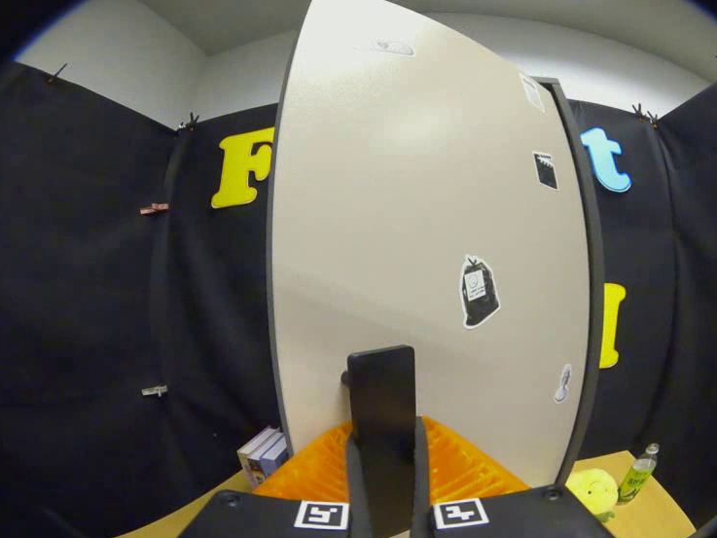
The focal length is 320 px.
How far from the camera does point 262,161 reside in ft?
3.09

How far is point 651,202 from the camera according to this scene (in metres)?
0.74

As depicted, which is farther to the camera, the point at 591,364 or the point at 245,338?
the point at 245,338

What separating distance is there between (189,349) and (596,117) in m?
1.72

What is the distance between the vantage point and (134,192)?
0.85 m

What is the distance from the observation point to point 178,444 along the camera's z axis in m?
0.85

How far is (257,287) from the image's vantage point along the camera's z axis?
36.48 inches

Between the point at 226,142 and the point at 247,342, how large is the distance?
30.53 inches

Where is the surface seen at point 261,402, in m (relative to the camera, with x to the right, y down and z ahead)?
(-0.324, 0.483, 0.912)

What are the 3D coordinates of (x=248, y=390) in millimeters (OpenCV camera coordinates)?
(-364, 440, 917)

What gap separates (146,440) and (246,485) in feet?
1.43

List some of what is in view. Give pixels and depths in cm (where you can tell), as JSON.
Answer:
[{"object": "white shoe cabinet door", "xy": [404, 213]}, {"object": "green bottle", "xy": [638, 471]}, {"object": "yellow plush toy", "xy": [591, 488], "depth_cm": 38.2}]

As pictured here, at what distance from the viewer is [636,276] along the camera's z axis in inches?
29.41

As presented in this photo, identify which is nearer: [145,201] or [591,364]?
[591,364]

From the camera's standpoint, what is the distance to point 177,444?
84.8 centimetres

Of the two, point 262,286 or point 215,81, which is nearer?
point 262,286

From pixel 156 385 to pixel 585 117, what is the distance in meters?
1.84

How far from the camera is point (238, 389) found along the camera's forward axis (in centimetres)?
92.1
